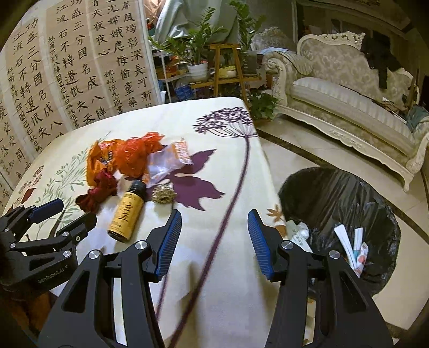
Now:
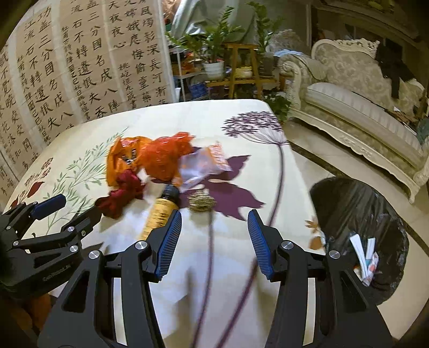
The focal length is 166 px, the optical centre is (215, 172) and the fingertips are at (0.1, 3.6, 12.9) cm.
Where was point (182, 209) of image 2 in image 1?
[148, 202]
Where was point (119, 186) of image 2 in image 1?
[96, 185]
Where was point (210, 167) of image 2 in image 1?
[174, 162]
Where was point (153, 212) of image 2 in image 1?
[120, 205]
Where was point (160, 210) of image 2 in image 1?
[126, 202]
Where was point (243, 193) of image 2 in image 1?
[204, 185]
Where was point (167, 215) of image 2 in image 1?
[131, 206]
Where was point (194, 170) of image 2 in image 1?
[160, 166]
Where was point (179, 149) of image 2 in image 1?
[148, 148]
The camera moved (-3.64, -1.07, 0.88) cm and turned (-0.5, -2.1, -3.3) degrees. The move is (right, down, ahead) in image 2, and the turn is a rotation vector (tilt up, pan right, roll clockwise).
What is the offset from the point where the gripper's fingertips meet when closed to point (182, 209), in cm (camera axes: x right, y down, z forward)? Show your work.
Same point in image 1: (148, 202)
Lens distortion: too large to triangulate
Estimated depth ≈ 17.1 cm
Right of the camera = (x − centre x) × depth ÷ focal length = (182 − 215) × 17.1 ÷ 166 = -3.4 cm
Down from the camera = (y − centre y) × depth ÷ focal length = (209 − 172) × 17.1 ÷ 166 = 3.8 cm
Offset = (right, down, depth) − fingertips = (-3.4, 3.8, 17.1) − (0.1, 3.6, 12.9) = (-3.5, 0.2, 4.2) cm
Is that point where the fingertips would close? no
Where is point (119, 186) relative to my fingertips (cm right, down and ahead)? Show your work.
Same point in image 1: (96, 185)
Lens distortion: too large to triangulate
Estimated depth ≈ 17.8 cm
Right of the camera ≈ -11.6 cm
Down from the camera ≈ 1.7 cm
Offset = (right, down, depth) − fingertips = (-11.6, 1.7, 17.8) − (0.1, 3.6, 12.9) = (-11.7, -1.9, 4.9) cm
Is that point where the fingertips would close? no
